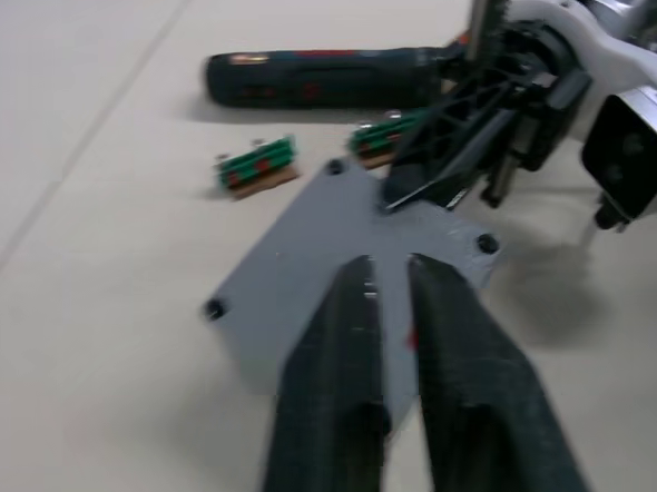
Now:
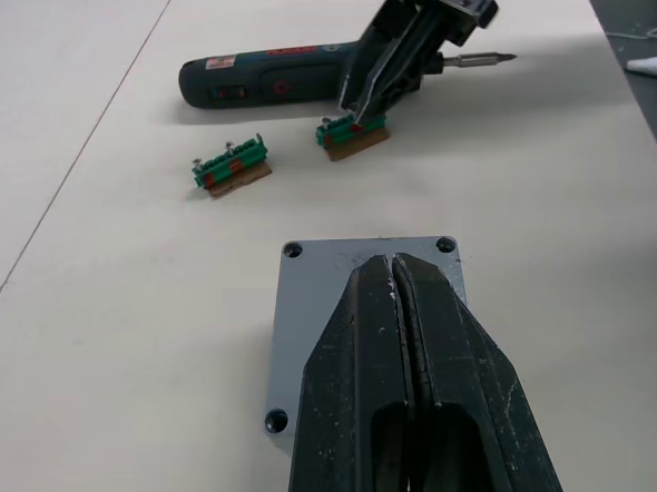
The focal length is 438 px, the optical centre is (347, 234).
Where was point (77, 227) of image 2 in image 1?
[81, 219]
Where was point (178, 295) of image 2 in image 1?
[195, 300]
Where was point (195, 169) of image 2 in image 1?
[218, 166]
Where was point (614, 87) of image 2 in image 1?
hidden
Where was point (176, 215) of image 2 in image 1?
[194, 213]
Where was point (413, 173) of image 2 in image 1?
hidden
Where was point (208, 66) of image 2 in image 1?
[236, 61]
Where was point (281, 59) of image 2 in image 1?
[317, 60]
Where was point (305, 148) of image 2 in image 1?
[337, 154]
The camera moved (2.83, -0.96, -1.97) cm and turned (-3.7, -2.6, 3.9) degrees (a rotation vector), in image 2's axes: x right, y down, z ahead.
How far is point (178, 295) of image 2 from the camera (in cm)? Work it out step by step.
Match in image 1: (195, 300)
Lens distortion: small
Without the rotation = (195, 300) rotated by (3.7, 2.6, -3.9) degrees = (222, 280)
Disparity in x = 222 - 178 = 44 px
Pixels from centre = 222 - 347 = -125 px
Depth = (focal length · move right - pixels from centre · move ahead) / disparity = (438 · 2.83 - (-125) · (-1.97)) / 44 = (1239.54 - 246.25) / 44 = 993.29 / 44 = 22.6 cm
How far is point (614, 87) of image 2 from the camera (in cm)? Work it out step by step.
Match in image 1: hidden, so can't triangulate
Depth by eye ≈ 28.9 cm
